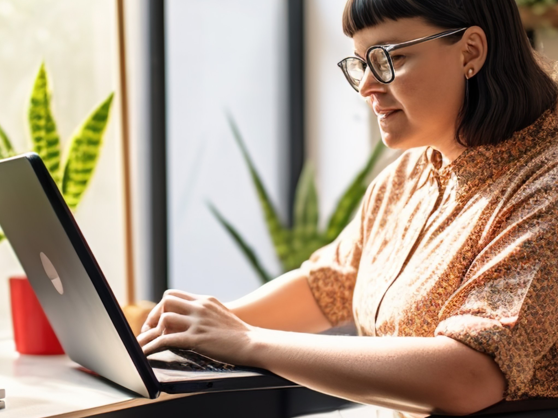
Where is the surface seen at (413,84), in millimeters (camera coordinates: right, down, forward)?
(196, -183, 1642)

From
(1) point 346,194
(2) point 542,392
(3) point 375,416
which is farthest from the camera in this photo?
(1) point 346,194

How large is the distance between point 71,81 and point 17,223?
3.11 ft

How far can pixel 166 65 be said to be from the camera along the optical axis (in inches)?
111

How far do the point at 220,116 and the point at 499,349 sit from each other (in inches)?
71.1

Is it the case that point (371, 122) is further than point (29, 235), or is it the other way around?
point (371, 122)

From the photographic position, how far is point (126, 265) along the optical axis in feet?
7.47

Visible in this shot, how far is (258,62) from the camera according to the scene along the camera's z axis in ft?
10.6

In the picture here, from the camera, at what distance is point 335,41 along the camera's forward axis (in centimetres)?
331

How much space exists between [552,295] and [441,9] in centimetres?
46

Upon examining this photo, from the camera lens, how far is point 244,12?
316 cm

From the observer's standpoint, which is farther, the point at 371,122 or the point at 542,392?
the point at 371,122

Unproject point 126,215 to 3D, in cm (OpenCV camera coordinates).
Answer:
(-32, 1, 223)

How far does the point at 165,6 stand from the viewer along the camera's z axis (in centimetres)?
281

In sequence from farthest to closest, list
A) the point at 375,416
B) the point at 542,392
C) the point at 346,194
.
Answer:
1. the point at 346,194
2. the point at 375,416
3. the point at 542,392

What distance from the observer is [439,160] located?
69.7 inches

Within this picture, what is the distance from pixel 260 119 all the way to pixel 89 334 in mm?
1703

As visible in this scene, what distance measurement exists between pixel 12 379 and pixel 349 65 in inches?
30.0

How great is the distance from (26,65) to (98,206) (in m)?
0.42

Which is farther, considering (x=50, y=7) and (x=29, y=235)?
(x=50, y=7)

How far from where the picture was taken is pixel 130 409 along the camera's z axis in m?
1.84

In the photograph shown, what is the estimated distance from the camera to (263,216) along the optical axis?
3254 mm

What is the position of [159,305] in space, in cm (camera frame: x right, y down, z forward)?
(-19, 15, 166)
